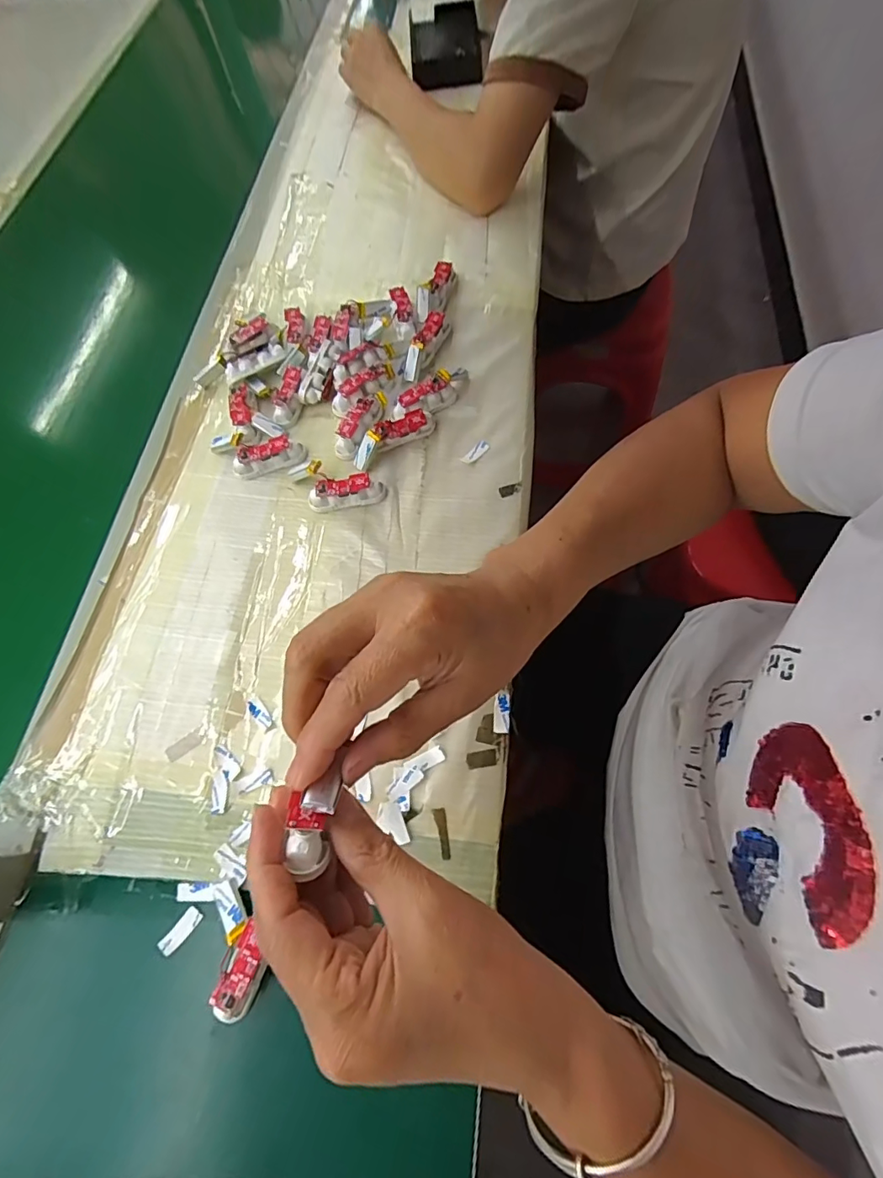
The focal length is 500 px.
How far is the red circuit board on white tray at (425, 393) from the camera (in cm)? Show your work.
Edges: (393, 418), (467, 372)
Real size ~ 7.6 cm
Apparent size = sqrt((467 - 393)**2 + (418 - 372)**2) = 87 px
Distance from the camera = focal length * real size / apparent size = 500 * 7.6 / 87 = 43.7 cm
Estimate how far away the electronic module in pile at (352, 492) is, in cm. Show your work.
Edges: (308, 499), (386, 488)
Real size ~ 6.5 cm
Apparent size = sqrt((386 - 308)**2 + (499 - 488)**2) = 79 px
Distance from the camera = focal length * real size / apparent size = 500 * 6.5 / 79 = 41.1 cm
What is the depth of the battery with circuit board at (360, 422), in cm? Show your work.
Edges: (381, 391), (336, 455)
Real size ~ 6.7 cm
Apparent size = sqrt((381 - 336)**2 + (455 - 391)**2) = 78 px
Distance from the camera = focal length * real size / apparent size = 500 * 6.7 / 78 = 42.9 cm
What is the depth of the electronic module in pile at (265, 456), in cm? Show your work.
Edges: (233, 467), (306, 448)
Real size ~ 6.4 cm
Apparent size = sqrt((306 - 233)**2 + (467 - 448)**2) = 75 px
Distance from the camera = focal length * real size / apparent size = 500 * 6.4 / 75 = 42.7 cm
